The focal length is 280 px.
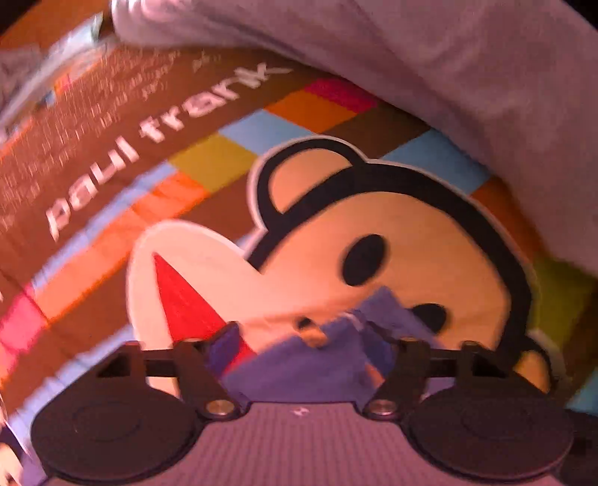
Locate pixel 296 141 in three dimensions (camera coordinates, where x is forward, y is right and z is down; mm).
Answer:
(261, -6, -119)

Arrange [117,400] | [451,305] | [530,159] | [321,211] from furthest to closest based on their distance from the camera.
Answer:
[321,211]
[451,305]
[530,159]
[117,400]

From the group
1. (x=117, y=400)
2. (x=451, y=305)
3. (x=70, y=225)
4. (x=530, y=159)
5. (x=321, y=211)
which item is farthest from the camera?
(x=70, y=225)

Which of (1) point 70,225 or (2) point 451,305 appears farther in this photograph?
(1) point 70,225

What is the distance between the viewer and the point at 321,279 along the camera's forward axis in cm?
20.3

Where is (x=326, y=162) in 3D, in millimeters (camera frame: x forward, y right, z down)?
(245, 21, -90)

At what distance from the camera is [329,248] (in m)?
0.21

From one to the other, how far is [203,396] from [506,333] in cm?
20.9

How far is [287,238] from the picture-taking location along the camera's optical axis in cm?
21.9

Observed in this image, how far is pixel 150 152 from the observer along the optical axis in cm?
28.7

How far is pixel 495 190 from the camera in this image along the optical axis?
0.701ft

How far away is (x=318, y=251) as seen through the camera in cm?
21.2

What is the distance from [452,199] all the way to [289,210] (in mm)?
144

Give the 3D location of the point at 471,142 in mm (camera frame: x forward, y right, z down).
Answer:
(198, 150, -105)

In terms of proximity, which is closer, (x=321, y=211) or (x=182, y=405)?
(x=182, y=405)

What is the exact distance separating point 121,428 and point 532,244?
0.959 feet

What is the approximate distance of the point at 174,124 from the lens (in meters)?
0.30

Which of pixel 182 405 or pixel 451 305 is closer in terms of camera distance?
pixel 182 405

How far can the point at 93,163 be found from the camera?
0.999 feet

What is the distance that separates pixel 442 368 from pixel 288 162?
0.22m

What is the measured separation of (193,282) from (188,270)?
12mm

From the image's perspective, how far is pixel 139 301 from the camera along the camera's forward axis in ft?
0.69

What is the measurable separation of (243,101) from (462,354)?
0.34 metres
